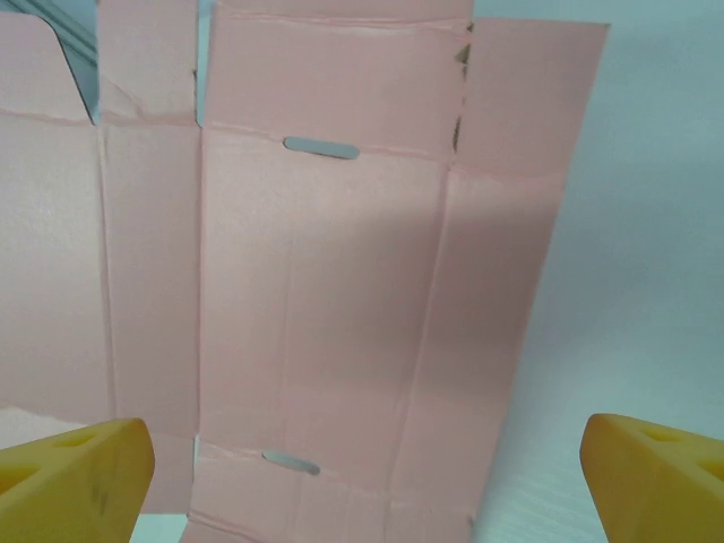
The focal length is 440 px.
In this photo, of pixel x=682, y=447 and pixel x=634, y=141, the more distant one is pixel x=634, y=141.
Pixel x=28, y=450 has a depth from the camera of 0.076 m.
The range from the camera to pixel x=560, y=362 is 0.212 m.
From where the picture was taken, pixel x=525, y=448 is about 0.206 m away.
From the lens, pixel x=575, y=384 is about 0.205 m away.
From the look of it, pixel x=606, y=381 is 0.199 m from the camera.
